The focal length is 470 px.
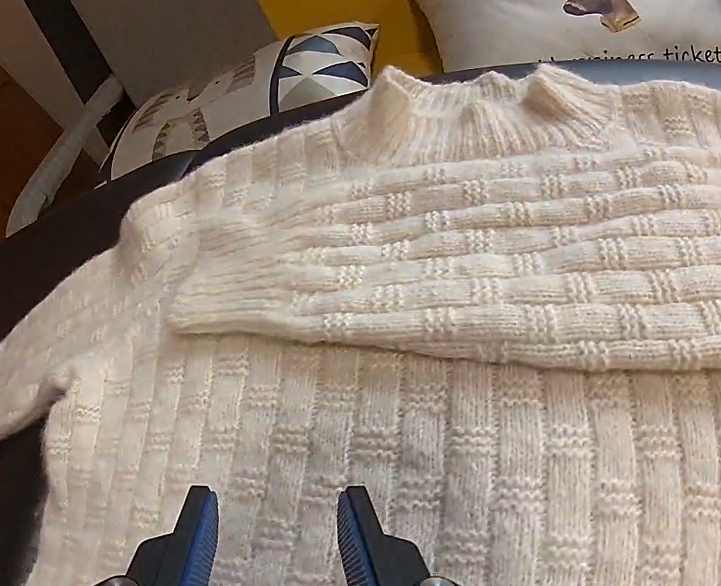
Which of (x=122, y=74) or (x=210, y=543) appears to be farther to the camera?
(x=122, y=74)

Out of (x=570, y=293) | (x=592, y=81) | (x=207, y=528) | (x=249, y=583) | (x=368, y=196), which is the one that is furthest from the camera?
(x=592, y=81)

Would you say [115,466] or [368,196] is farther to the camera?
[368,196]

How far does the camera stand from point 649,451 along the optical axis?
130 mm

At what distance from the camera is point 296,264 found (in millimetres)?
215

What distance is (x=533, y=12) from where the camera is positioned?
510 mm

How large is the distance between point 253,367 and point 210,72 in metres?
0.73

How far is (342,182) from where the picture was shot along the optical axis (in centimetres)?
24.2

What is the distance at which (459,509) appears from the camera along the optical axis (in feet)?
0.45

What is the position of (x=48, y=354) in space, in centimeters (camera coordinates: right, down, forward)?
(-20.8, 3.5, 26.5)

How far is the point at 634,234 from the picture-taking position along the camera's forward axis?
0.562 ft

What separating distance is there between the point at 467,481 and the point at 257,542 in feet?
0.25

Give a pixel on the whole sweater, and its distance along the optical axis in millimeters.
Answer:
(478, 451), 148 millimeters

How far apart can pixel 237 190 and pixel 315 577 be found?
0.23m

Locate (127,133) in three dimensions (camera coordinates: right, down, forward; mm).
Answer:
(-386, -294, 716)

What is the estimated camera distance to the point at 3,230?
1017 mm

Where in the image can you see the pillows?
(593, 21)

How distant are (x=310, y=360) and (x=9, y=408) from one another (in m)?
0.22

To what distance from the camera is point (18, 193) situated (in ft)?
3.53
